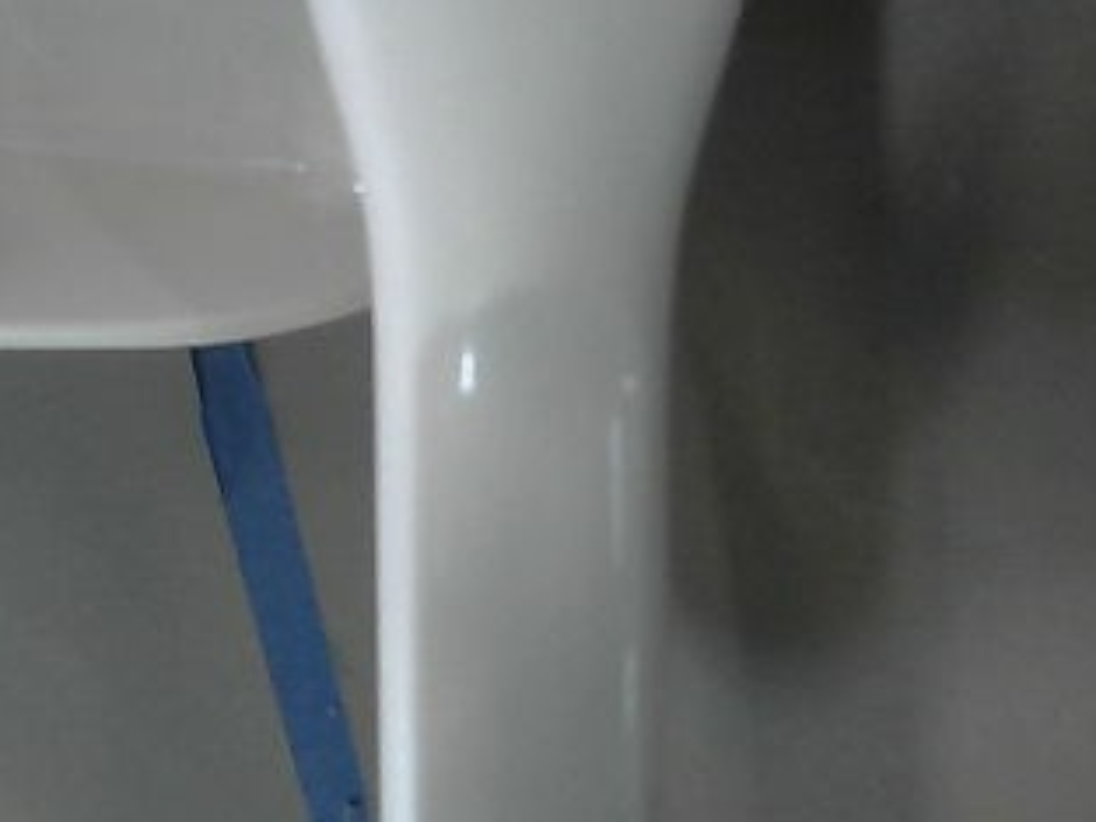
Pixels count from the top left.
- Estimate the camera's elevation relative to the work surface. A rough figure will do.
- Approximately 17 cm.
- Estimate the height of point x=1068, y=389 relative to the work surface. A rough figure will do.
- Approximately 0 cm.
